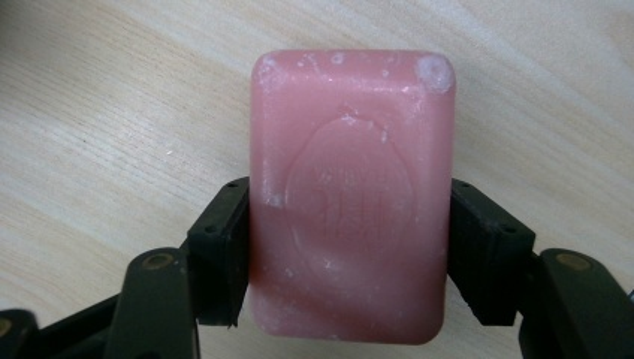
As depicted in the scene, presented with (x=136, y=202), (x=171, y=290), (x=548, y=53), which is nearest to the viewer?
(x=171, y=290)

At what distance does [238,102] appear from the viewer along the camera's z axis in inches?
4.41

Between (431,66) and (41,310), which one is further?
(41,310)

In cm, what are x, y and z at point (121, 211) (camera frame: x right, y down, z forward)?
(-7.5, 1.2, 12.4)

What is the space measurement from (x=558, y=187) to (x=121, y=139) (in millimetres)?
154

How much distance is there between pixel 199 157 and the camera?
0.117 meters

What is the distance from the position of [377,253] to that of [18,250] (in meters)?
0.147

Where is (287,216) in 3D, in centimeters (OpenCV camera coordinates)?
(-0.7, 0.9, 7.5)

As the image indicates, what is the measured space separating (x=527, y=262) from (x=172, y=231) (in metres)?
0.114

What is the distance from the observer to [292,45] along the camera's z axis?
0.107 metres

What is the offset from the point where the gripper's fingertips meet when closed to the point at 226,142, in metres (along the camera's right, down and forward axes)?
(-0.041, -0.019, 0.003)

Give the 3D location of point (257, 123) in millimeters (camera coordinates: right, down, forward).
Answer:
(-13, -13, 74)

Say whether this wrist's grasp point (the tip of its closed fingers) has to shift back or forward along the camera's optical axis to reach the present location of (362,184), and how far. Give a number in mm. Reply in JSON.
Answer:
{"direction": "back", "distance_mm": 40}

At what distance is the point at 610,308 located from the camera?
0.053 metres

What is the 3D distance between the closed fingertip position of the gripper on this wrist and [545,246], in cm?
7.3

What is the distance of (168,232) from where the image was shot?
12.4cm

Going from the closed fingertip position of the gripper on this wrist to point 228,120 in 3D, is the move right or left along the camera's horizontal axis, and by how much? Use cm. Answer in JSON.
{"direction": "left", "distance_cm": 4.0}

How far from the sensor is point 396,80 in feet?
0.225

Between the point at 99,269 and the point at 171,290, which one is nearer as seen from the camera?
the point at 171,290

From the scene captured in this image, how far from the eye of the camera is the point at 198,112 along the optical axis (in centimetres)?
11.4

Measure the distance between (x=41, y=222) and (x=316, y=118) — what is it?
127 millimetres

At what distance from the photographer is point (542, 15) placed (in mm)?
99

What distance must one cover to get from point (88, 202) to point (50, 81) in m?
0.046

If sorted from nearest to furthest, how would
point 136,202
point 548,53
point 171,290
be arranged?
point 171,290 → point 548,53 → point 136,202

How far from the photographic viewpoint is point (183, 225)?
123 mm

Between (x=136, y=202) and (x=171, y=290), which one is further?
(x=136, y=202)

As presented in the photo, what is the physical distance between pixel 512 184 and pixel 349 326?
74mm
